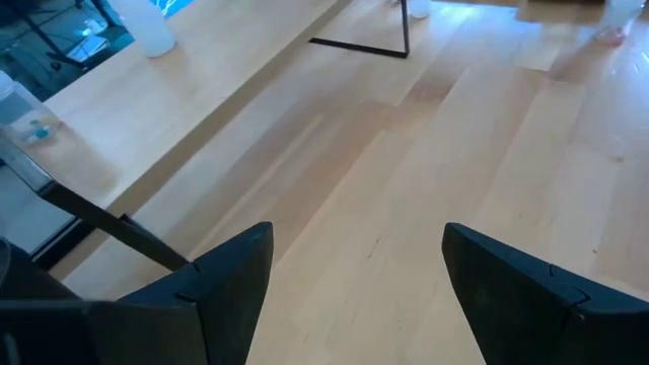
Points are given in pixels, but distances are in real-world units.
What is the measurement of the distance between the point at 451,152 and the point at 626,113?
184 millimetres

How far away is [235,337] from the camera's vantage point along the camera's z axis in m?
0.08

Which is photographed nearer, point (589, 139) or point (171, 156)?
point (171, 156)

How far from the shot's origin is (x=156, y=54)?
12.55 inches

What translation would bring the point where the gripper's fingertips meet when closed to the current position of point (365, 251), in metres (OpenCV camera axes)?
(0.026, 0.044, 0.200)

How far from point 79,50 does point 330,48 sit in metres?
2.92

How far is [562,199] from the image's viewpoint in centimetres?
30.0

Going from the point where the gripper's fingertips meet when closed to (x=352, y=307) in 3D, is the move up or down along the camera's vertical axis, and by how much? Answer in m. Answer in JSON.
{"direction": "down", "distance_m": 0.086}

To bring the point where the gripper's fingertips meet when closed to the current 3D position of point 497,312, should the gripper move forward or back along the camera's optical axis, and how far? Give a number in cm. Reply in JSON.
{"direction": "back", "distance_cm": 3.3}

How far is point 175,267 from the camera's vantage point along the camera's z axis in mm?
268

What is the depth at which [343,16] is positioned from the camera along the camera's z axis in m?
0.61

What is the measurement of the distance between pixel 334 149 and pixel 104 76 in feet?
0.82

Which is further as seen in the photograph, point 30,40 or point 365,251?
point 30,40

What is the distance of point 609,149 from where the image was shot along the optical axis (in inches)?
12.59

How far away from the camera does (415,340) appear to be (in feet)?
0.84

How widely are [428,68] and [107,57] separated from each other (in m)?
2.79

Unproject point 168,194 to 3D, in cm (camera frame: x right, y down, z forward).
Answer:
(-20.1, 1.1, 41.5)

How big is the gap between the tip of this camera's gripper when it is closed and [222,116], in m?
0.19

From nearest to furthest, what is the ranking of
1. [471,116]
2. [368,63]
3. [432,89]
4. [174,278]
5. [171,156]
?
1. [174,278]
2. [171,156]
3. [471,116]
4. [432,89]
5. [368,63]

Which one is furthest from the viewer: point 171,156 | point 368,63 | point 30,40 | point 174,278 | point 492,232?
point 30,40

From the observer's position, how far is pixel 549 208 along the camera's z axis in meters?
0.30

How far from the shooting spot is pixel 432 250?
0.30 meters

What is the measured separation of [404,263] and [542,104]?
0.25 meters

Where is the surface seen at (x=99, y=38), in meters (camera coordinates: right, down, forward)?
(-1.832, -1.188, 2.613)

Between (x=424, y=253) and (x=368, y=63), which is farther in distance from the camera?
(x=368, y=63)

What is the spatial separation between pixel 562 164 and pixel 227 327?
0.36 metres

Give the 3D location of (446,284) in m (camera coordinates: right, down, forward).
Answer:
(0.101, 0.083, 0.276)
